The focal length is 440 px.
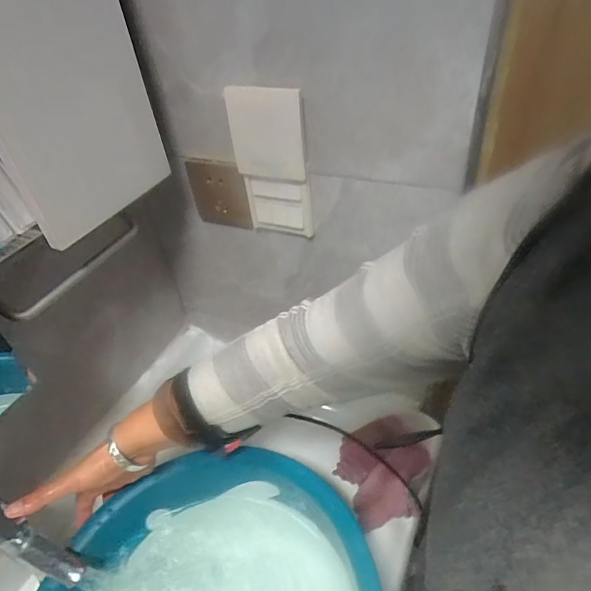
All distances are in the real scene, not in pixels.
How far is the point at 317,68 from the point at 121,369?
1.858ft

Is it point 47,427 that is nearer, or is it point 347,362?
point 347,362

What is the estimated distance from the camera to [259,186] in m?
0.52

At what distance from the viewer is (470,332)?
0.880 feet

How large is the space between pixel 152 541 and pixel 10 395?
375 mm

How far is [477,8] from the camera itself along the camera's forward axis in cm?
34.8

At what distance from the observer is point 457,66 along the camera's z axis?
0.38m

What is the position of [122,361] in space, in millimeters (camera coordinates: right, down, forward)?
(-288, 110, 730)

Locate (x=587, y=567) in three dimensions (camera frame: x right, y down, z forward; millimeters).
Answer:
(117, 109, 177)

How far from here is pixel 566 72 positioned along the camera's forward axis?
47.7 centimetres

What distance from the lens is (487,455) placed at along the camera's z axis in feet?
0.80

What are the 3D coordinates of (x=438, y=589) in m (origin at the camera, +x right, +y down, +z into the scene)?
(0.079, 0.163, 0.243)

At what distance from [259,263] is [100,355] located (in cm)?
30.4

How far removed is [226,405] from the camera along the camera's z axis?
422mm

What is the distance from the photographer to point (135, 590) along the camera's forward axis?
510 mm

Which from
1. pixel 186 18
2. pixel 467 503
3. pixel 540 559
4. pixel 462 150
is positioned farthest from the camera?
pixel 462 150

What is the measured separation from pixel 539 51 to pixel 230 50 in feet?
1.04

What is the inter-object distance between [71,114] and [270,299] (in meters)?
0.36

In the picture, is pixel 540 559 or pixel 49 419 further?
pixel 49 419

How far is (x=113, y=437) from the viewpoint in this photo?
48.3cm

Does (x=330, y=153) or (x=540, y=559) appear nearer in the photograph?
(x=540, y=559)

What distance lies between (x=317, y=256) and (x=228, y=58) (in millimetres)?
247

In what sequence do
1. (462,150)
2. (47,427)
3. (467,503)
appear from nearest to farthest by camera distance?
(467,503) → (462,150) → (47,427)
